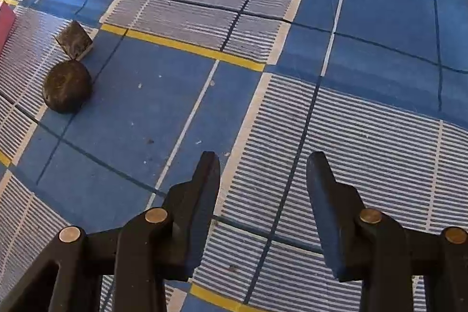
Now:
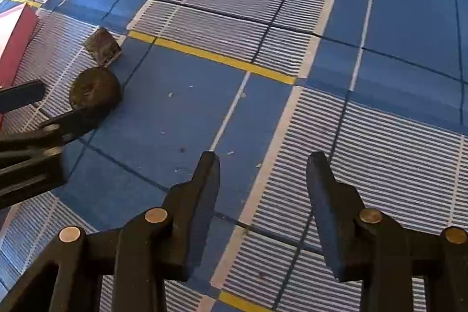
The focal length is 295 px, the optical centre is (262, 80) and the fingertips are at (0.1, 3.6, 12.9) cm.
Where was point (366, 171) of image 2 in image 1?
[340, 159]
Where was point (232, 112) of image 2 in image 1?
[200, 101]
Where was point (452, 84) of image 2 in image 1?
[429, 68]
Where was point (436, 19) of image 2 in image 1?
[413, 3]
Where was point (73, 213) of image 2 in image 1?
[48, 208]
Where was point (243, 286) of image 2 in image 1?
[214, 279]
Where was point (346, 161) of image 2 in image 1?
[318, 149]
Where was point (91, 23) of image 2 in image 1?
[65, 18]
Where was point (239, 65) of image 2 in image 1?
[209, 54]
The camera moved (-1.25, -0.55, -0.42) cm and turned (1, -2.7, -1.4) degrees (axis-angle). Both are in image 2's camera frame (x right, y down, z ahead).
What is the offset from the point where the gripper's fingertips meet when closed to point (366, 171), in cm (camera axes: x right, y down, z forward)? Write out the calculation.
Same point in image 1: (340, 159)
Lens distortion: too large to triangulate
Depth ≈ 17.7 cm
Right of the camera ≈ 6.8 cm
Down from the camera ≈ 5.9 cm
Offset = (right, down, depth) - fingertips = (6.8, 5.9, 17.7) - (0.1, 3.6, 12.9) = (6.7, 2.3, 4.8) cm
Would the fingertips close on that exact spot? no
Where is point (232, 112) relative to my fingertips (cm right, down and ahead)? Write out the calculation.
Same point in image 1: (200, 101)
Lens distortion: too large to triangulate
Depth ≈ 20.9 cm
Right of the camera = (x - centre x) · depth / focal length = (232 - 262) · 20.9 / 295 = -2.1 cm
Down from the camera = (y - centre y) · depth / focal length = (112 - 80) · 20.9 / 295 = 2.3 cm
Offset = (right, down, depth) - fingertips = (-2.1, 2.3, 20.9) - (0.1, 3.6, 12.9) = (-2.2, -1.3, 8.0) cm
Would the fingertips close on that exact spot? no
